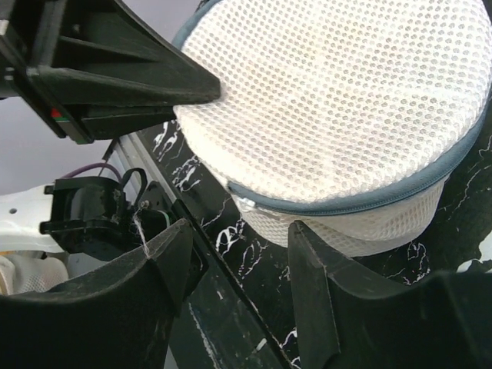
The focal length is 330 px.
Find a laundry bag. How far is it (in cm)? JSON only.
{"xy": [334, 136], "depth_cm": 15.1}
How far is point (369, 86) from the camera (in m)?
0.156
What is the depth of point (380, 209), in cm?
14.7
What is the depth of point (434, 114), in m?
0.139
